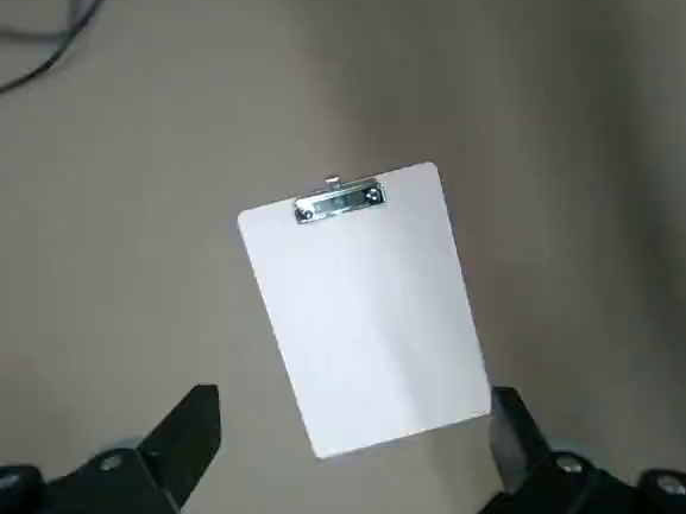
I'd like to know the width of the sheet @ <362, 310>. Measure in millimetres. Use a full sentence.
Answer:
The sheet @ <362, 310> has a width of 222 mm.
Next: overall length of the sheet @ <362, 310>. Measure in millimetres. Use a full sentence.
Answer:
Lengthwise, the sheet @ <362, 310> comes in at around 313 mm.
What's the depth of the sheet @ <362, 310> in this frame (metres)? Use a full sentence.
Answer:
From the lens, the sheet @ <362, 310> is about 0.526 m away.
